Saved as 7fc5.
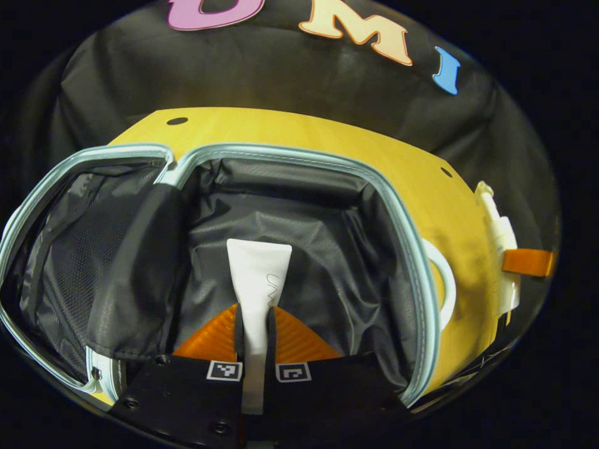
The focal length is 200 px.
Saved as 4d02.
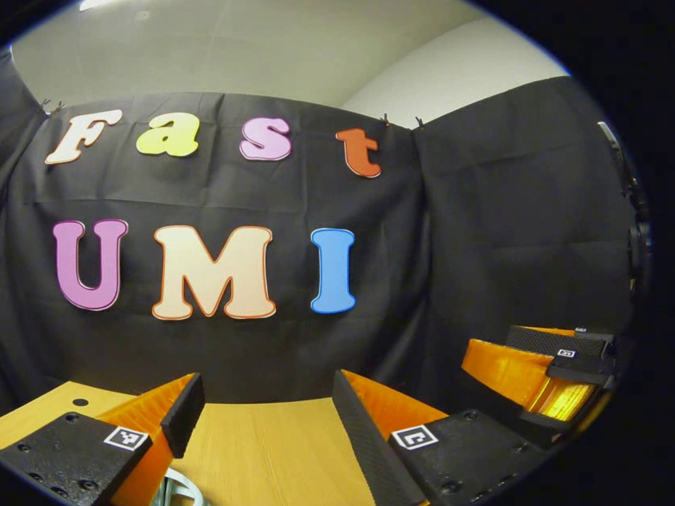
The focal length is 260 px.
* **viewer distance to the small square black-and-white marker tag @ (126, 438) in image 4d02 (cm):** 3.5
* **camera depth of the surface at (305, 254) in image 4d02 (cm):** 74.0
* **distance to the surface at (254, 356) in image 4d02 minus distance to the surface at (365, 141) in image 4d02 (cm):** -25.8
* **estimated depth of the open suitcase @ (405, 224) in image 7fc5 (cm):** 18.2
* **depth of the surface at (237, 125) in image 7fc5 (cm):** 39.1
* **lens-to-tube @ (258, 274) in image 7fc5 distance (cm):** 14.6
